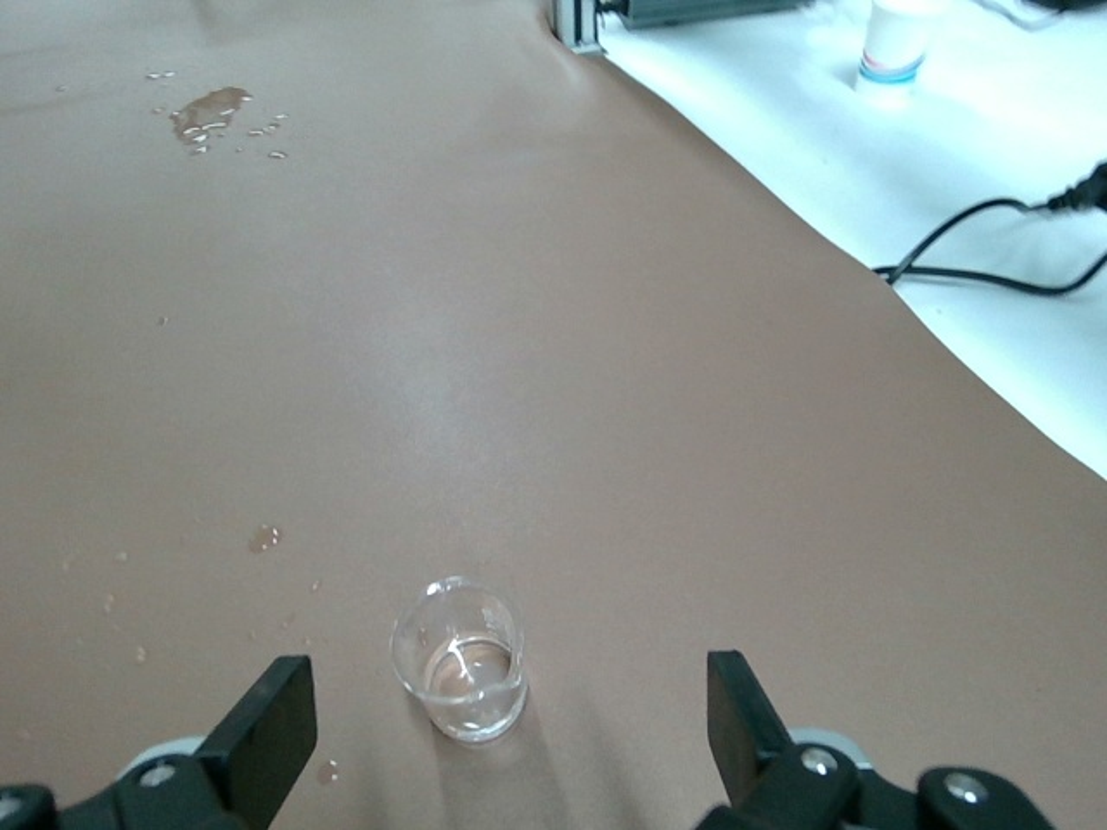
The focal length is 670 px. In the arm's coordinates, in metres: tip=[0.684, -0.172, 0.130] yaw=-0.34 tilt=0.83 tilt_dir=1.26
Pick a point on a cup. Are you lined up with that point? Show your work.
Cup: at (459, 635)
Where the gripper would land, going straight down: (543, 791)
Gap right in the picture: about -0.039 m
Gap up in the picture: about 0.067 m
Picture right, in the arm's axes = (cos(yaw), sin(yaw)) = (cos(-0.34), sin(-0.34)) = (0.943, -0.333)
Picture up, in the arm's axes = (-sin(yaw), cos(yaw)) = (0.333, 0.943)
Move = gap right * picture right + gap up * picture up = -0.039 * (0.943, -0.333) + 0.067 * (0.333, 0.943) = (-0.014, 0.076) m
Goal = tip + move = (0.684, -0.172) + (-0.014, 0.076) = (0.670, -0.096) m
Length of the move = sqrt((-0.014)^2 + 0.076^2) = 0.077 m
Lined up (within 0.02 m)? 0.077 >= 0.02, so no
